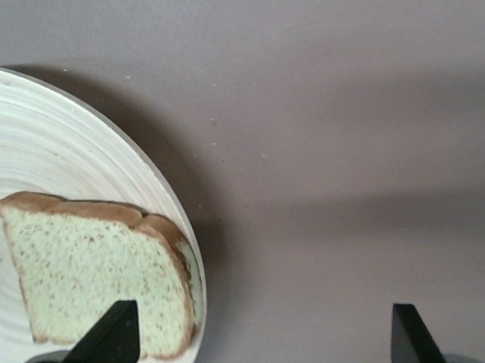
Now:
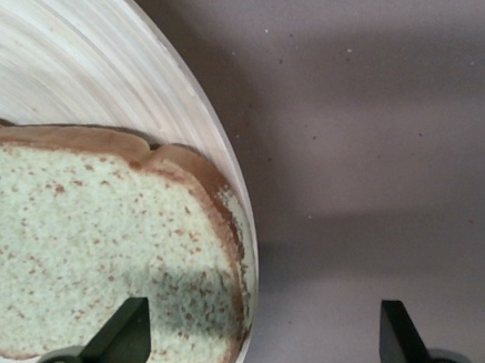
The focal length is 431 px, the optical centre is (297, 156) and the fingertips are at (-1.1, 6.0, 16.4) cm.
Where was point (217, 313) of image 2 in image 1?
[177, 313]
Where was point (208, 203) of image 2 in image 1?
[169, 249]
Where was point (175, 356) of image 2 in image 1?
[155, 341]
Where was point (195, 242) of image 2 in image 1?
[163, 271]
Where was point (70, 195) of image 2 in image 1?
[97, 243]
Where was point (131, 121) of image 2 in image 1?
[132, 200]
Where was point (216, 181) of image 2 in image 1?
[176, 236]
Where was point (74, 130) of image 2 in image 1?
[100, 205]
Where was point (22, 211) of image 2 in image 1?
[70, 251]
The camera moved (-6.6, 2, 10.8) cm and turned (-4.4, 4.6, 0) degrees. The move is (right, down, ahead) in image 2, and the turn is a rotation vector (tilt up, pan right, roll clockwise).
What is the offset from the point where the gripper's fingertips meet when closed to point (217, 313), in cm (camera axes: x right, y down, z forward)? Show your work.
Match in image 1: (177, 313)
Lens distortion: small
Corrected for the turn = (177, 313) rotated by (4.4, -4.6, 0) degrees = (142, 280)
Shift in x = 142 - 217 = -75 px
Pixels from centre = 142 - 297 = -155 px
Depth = (focal length * move right - pixels from centre * move ahead) / shift = (431 * (-6.6) - (-155) * 10.8) / (-75) = (-2844.6 - (-1674)) / (-75) = -1170.6 / (-75) = 15.6 cm
Right of the camera = (x - centre x) * depth / focal length = (217 - 297) * 15.6 / 431 = -2.9 cm
Down from the camera = (y - centre y) * depth / focal length = (313 - 156) * 15.6 / 431 = 5.7 cm
Offset = (right, down, depth) - fingertips = (-2.9, 5.7, 15.6) - (-1.1, 6.0, 16.4) = (-1.8, -0.3, -0.8) cm
If I closed now, would that point be between the fingertips? yes
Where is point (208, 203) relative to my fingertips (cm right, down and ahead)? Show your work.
Match in image 1: (169, 249)
Lens distortion: small
Corrected for the turn = (169, 249) rotated by (4.4, -4.6, 0) degrees = (132, 217)
Shift in x = 132 - 208 = -76 px
Pixels from centre = 132 - 297 = -165 px
Depth = (focal length * move right - pixels from centre * move ahead) / shift = (431 * (-6.6) - (-165) * 10.8) / (-76) = (-2844.6 - (-1782)) / (-76) = -1062.6 / (-76) = 14.0 cm
Right of the camera = (x - centre x) * depth / focal length = (208 - 297) * 14.0 / 431 = -2.9 cm
Down from the camera = (y - centre y) * depth / focal length = (203 - 156) * 14.0 / 431 = 1.5 cm
Offset = (right, down, depth) - fingertips = (-2.9, 1.5, 14.0) - (-1.1, 6.0, 16.4) = (-1.8, -4.5, -2.4) cm
If I closed now, would that point be between the fingertips? no
